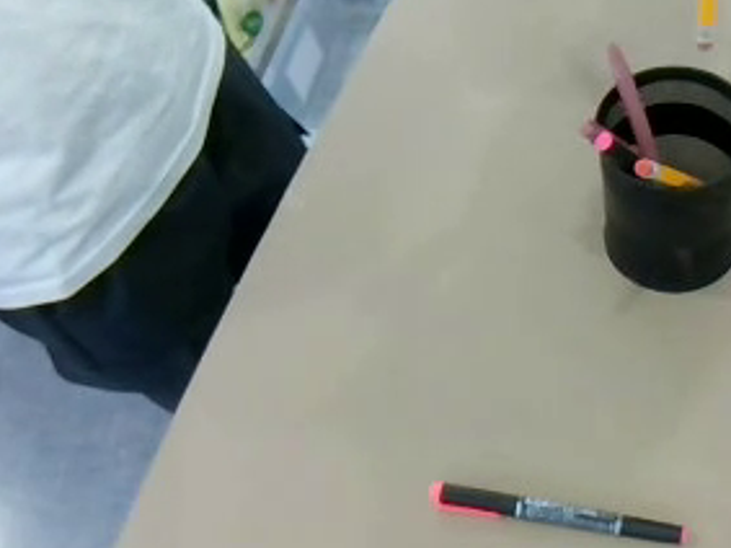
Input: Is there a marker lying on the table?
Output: Yes, a black and pink marker is lying on the table.
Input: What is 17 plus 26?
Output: 43
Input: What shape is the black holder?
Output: A cylinder
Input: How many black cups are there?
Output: Just one
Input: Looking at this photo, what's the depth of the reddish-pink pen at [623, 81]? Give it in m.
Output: 0.453 m
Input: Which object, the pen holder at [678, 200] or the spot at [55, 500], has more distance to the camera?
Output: the spot at [55, 500]
